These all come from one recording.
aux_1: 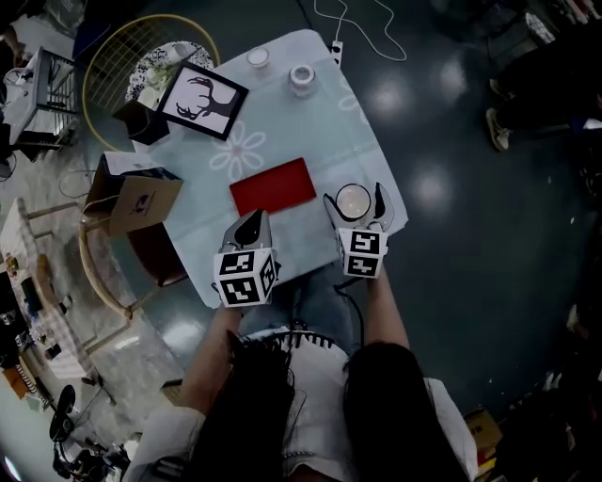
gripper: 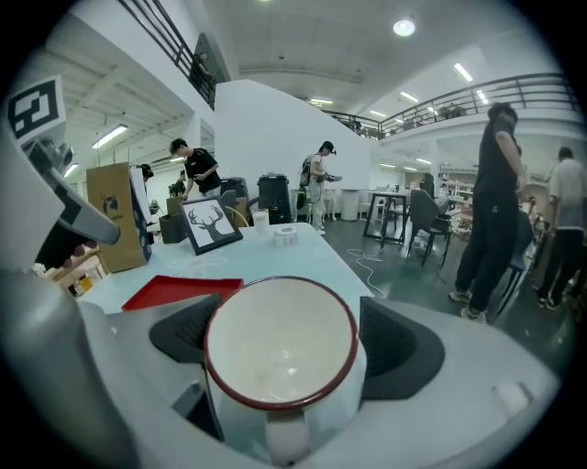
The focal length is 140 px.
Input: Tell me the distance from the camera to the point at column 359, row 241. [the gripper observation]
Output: 1941 mm.
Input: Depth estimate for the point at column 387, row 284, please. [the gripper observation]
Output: 1061 mm.
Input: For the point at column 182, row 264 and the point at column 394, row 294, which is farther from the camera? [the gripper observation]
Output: The point at column 394, row 294.
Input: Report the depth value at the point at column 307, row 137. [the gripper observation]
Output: 2804 mm.
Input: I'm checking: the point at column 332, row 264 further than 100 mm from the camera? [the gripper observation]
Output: Yes.
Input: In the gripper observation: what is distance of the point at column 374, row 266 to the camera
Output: 1345 mm.
